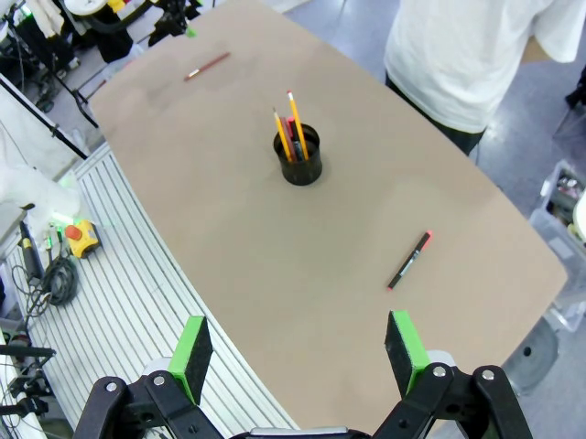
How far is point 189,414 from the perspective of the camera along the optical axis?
0.277 feet

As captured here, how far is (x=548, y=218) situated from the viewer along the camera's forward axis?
1.28 meters

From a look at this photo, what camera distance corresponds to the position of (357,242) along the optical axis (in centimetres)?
60.7

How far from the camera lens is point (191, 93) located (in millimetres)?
768

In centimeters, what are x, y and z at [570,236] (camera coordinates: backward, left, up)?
(-123.3, -136.6, -4.0)

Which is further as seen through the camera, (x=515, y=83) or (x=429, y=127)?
(x=515, y=83)

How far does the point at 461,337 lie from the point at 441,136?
16.30 inches

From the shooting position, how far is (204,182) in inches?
26.93

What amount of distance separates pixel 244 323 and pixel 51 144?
1859 millimetres

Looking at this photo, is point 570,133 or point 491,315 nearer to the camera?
point 491,315

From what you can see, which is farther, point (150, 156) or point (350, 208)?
point (150, 156)

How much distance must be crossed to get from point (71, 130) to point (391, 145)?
239.9cm

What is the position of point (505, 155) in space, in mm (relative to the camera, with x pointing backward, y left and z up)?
(-1578, -1191, 407)

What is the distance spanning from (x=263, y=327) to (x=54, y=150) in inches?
74.87

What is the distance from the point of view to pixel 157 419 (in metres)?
0.09

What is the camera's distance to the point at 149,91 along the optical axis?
79.2 centimetres

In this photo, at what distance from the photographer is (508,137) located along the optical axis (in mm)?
1612
